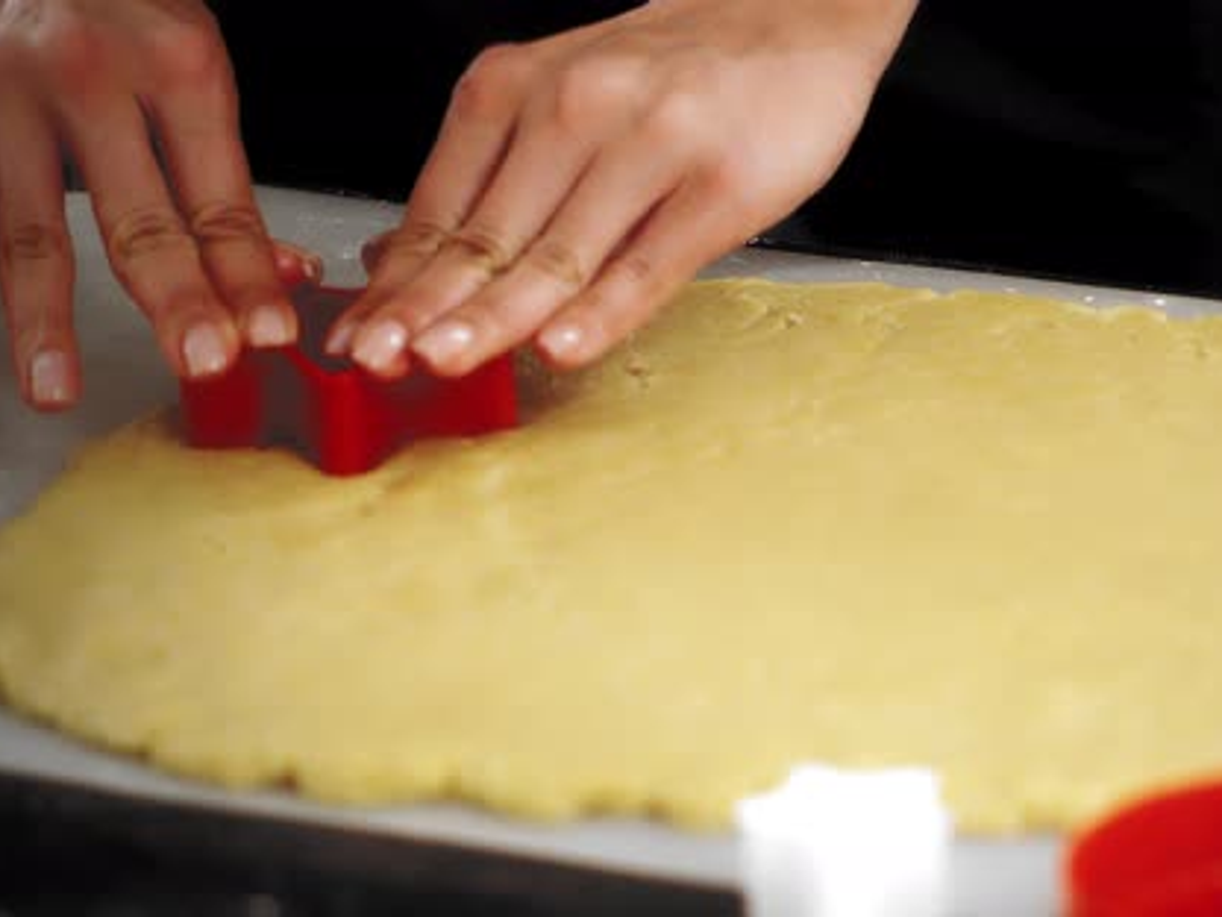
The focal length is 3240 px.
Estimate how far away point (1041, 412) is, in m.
0.768
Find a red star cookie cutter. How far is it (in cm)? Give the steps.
Position in the image: (339, 398)
Edge pixels: (180, 398), (515, 401)
Apparent span = √((515 - 180)² + (401 - 398)²) = 335 px
True span ≈ 8.0 cm
Distance from the camera = focal length × true span / apparent span = 3240 × 8.0 / 335 = 77.4 cm
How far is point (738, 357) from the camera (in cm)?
81.6
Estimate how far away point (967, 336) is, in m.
0.819
